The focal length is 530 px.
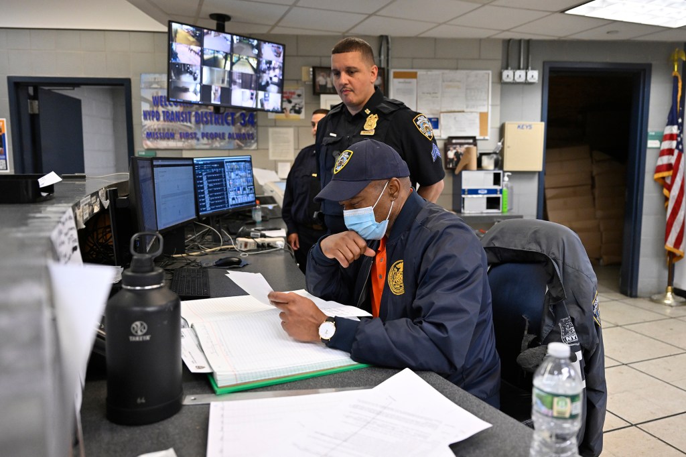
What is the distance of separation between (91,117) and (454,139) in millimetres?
5239

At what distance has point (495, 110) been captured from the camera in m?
5.24

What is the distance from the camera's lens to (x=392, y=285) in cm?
140

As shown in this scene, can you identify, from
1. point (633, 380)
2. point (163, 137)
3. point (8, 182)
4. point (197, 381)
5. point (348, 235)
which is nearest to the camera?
point (197, 381)

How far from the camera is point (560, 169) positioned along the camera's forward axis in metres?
6.82

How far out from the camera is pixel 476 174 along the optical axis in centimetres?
500

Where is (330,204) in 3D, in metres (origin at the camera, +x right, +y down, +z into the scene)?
(-0.06, -0.11, 2.45)

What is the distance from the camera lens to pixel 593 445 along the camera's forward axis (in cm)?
143

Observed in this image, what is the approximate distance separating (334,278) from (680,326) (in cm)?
407

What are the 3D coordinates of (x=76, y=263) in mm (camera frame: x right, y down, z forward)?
(-351, 46, 696)

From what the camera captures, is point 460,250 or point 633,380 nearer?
point 460,250

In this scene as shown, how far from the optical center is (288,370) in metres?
1.03

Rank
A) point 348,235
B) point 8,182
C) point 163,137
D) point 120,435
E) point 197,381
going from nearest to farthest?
point 120,435 → point 197,381 → point 8,182 → point 348,235 → point 163,137

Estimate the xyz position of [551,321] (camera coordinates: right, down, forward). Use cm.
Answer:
(56, 25, 143)

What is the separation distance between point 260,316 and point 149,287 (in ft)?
1.89

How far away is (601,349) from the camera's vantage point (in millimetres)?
1472

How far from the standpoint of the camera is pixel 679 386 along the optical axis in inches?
125

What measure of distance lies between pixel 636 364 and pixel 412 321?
3.04 meters

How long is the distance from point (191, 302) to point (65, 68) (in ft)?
14.1

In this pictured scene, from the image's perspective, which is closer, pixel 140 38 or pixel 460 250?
pixel 460 250

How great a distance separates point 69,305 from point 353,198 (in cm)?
98

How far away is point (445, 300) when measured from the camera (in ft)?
3.80

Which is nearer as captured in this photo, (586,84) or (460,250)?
(460,250)
